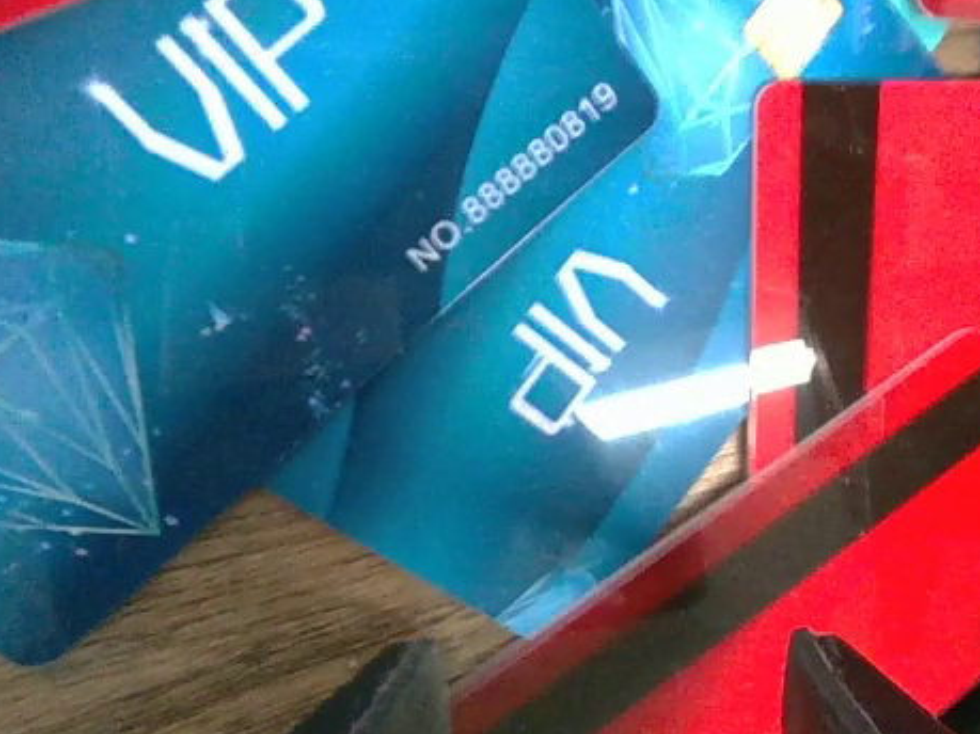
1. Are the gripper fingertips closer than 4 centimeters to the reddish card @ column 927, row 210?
No
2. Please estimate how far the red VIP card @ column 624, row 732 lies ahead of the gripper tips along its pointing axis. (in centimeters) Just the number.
0.7
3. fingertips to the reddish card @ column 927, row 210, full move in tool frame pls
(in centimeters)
right by 4.0 / up by 4.7 / forward by 3.4
